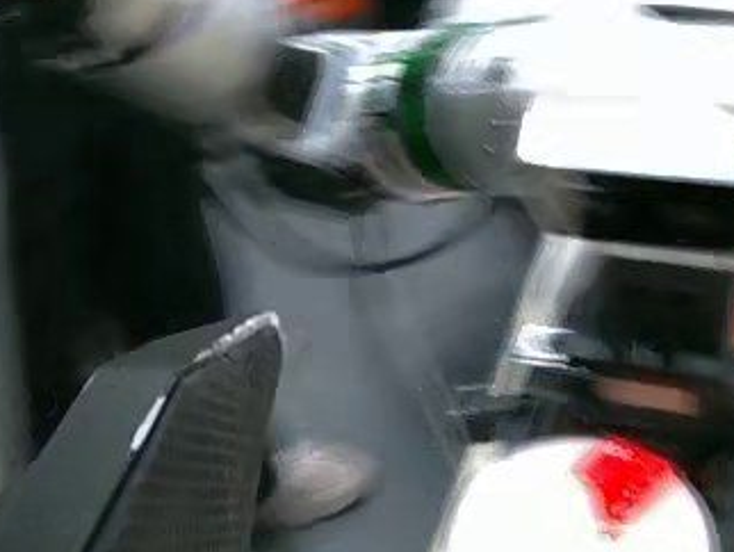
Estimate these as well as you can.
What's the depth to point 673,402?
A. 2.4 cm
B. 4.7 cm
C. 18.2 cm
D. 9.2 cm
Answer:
C.
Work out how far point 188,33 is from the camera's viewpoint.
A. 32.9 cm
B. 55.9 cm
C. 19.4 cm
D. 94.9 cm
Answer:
A.
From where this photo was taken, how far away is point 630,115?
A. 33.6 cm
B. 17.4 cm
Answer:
B.
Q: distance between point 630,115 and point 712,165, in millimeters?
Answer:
23 mm
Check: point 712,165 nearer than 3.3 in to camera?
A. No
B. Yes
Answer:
A.
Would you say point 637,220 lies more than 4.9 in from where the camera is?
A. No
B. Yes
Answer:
B.
